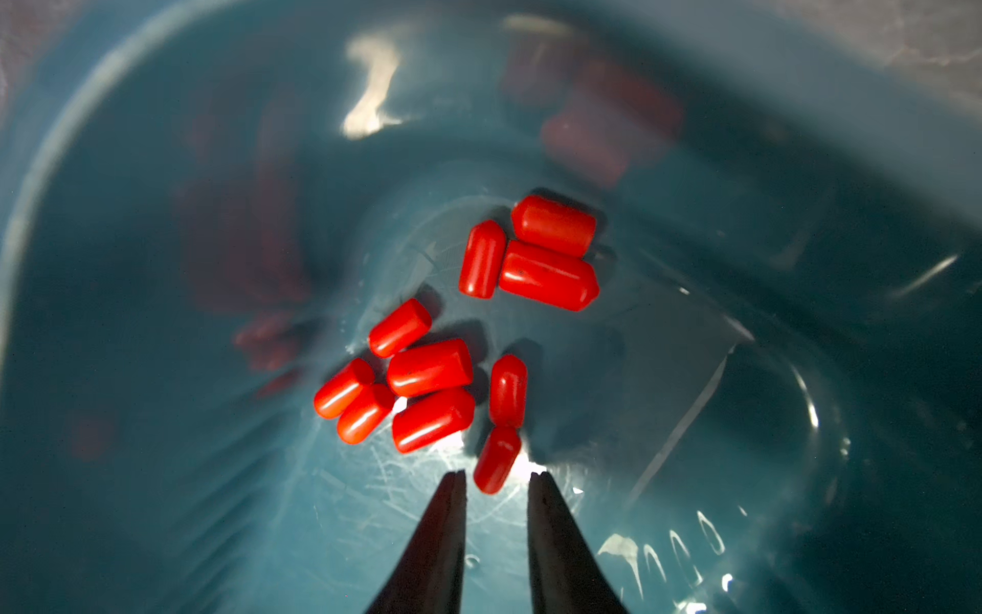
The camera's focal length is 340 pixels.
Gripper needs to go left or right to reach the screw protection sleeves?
Left.
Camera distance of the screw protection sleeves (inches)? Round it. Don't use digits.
Four inches.
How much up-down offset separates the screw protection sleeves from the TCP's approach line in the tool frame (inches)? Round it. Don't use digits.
One inch up.
